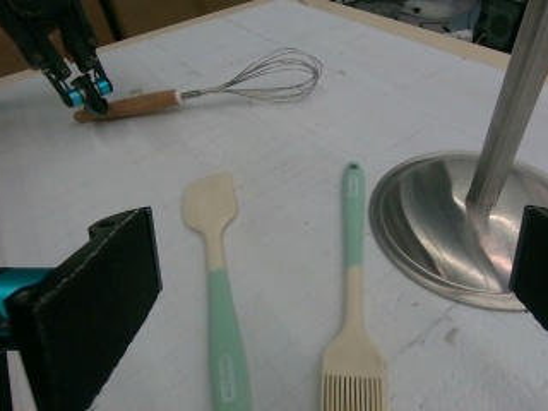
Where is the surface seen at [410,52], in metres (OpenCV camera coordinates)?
(0.172, -0.194, 0.459)

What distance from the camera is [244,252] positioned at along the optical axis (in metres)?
0.259

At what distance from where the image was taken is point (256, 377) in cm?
19.6

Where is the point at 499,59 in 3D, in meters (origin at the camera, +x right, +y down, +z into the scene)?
(0.268, -0.174, 0.425)

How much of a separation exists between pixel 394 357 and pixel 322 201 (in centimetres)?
12.7

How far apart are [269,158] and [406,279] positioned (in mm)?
164

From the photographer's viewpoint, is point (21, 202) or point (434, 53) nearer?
point (21, 202)

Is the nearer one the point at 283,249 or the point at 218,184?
the point at 283,249

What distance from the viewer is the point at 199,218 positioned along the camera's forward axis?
11.38 inches

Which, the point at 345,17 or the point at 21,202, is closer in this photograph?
the point at 21,202

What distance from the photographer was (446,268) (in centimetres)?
22.2

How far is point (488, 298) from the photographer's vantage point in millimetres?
205

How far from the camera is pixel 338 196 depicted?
0.287 meters

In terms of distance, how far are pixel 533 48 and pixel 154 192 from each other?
27.7cm

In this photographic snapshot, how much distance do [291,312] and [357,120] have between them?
0.214 m

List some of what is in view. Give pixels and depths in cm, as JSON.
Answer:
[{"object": "mint-handled spatula", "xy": [214, 249], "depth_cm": 26.3}, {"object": "mint-handled basting brush", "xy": [351, 283], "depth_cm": 22.4}]

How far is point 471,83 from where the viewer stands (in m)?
0.384

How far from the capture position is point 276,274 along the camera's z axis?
24.2 centimetres
